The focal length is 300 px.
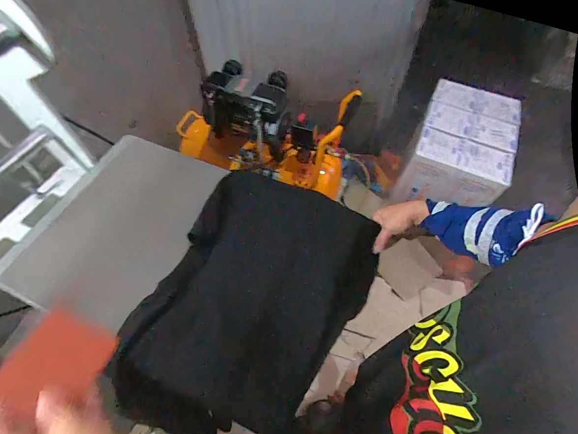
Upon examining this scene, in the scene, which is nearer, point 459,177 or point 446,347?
point 446,347

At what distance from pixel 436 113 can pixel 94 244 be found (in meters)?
1.15

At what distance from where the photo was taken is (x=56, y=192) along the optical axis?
791mm

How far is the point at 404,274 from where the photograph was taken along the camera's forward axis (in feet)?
4.74

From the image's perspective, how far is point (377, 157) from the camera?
166.0 centimetres

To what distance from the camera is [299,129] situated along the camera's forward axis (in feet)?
3.42

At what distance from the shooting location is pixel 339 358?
4.188ft

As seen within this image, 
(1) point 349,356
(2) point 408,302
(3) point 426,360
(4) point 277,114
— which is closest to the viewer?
(3) point 426,360

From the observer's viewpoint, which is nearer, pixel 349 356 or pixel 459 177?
pixel 459 177

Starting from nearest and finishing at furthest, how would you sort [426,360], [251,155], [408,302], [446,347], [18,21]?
[446,347] < [426,360] < [18,21] < [251,155] < [408,302]

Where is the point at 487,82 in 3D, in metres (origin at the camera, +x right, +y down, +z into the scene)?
(0.780, -0.529, 1.195)

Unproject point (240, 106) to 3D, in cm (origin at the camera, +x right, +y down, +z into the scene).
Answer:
(-15.5, -35.0, 96.5)

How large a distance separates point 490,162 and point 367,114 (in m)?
0.58

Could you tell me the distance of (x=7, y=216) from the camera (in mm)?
745

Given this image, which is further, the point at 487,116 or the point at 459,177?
the point at 487,116

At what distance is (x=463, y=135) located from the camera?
109.0 centimetres

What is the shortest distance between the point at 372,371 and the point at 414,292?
418 mm

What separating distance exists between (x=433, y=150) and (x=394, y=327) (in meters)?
0.81

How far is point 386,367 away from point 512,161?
922 mm

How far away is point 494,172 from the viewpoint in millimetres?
1000

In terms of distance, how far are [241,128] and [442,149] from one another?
0.69 metres

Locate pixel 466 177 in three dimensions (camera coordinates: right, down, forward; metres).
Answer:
(0.589, -0.130, 1.007)

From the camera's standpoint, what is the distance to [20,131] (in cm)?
70.2
